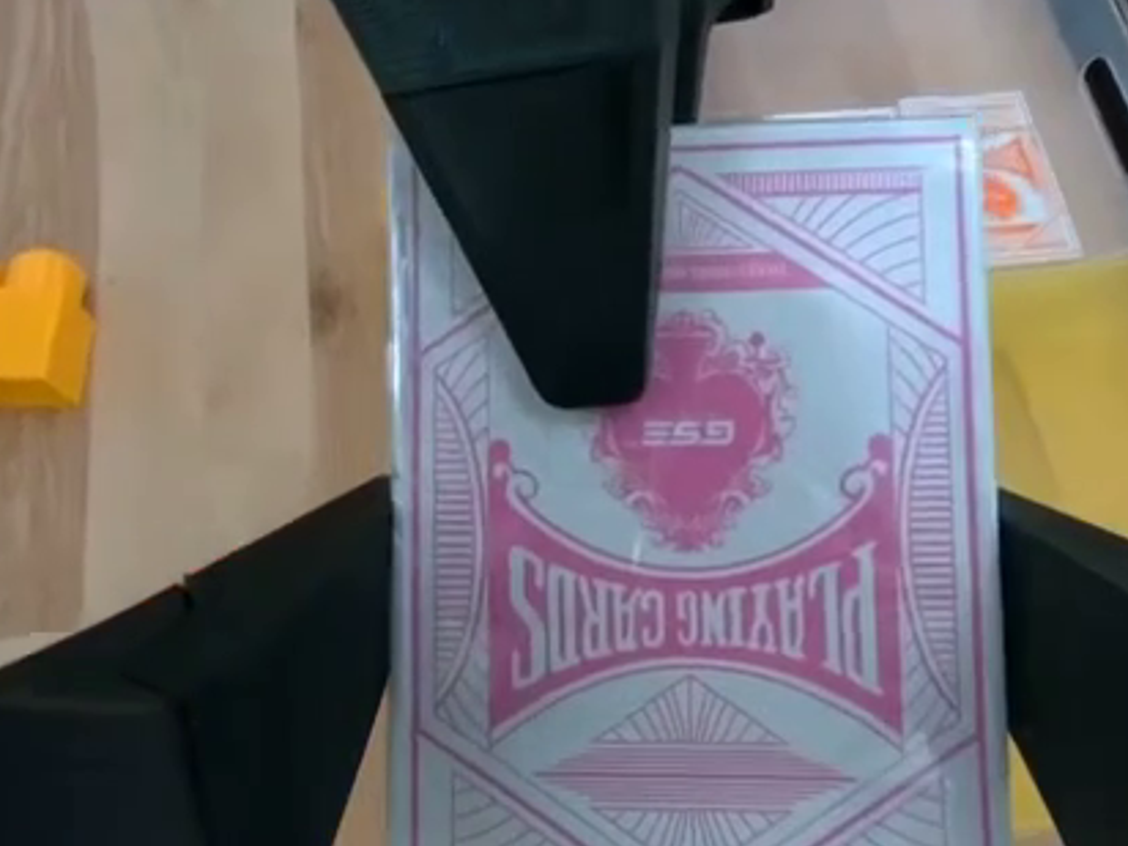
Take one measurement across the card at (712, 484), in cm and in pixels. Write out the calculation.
Real size: about 6.3 cm
Edge pixels: (395, 484), (992, 484)
Size in the image = 992 - 395 = 597 px
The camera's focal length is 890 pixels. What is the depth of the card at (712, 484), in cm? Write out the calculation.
Distance = focal length * real size / size in the image = 890 * 6.3 / 597 = 9.4 cm
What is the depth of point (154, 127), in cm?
40.6
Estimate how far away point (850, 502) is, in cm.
9.2
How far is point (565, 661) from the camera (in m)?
0.093
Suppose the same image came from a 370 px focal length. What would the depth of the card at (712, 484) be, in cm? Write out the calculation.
Distance = focal length * real size / size in the image = 370 * 6.3 / 597 = 3.9 cm
